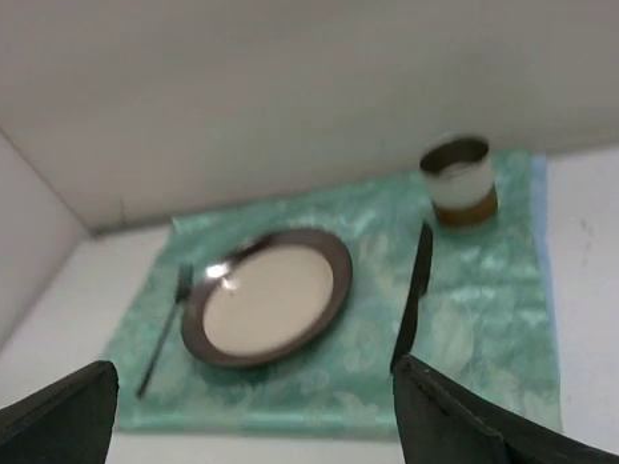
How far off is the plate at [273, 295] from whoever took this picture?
~64.4cm

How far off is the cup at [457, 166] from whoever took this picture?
~57.3cm

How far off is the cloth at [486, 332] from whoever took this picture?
~48.6cm

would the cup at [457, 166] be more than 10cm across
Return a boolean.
False

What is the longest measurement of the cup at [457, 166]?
~9.8cm

